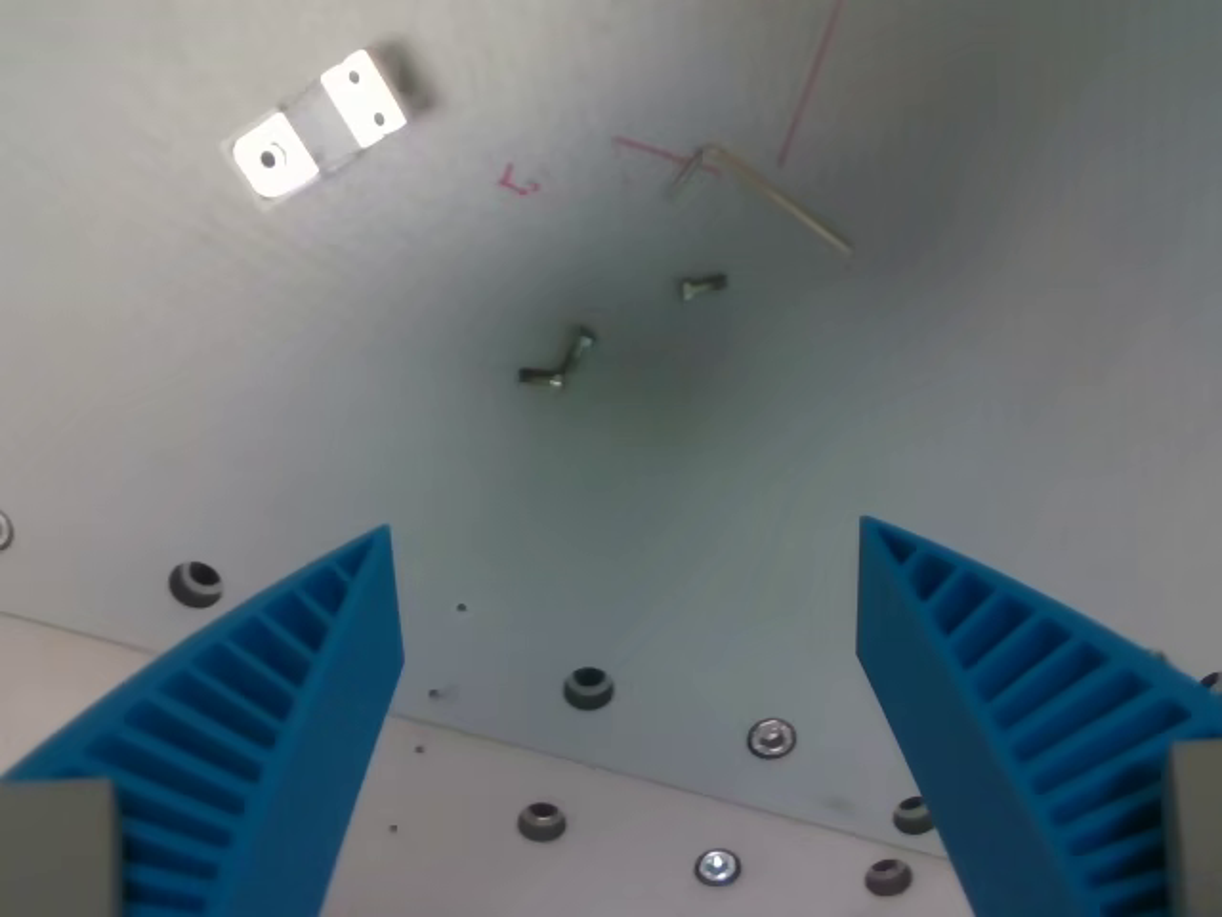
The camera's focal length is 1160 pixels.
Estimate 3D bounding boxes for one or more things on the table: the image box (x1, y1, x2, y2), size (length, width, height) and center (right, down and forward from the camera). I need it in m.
- white plastic bracket: [229, 50, 409, 201], [0.049, 0.021, 0.028], [-0.080, -0.092, 0.329] m

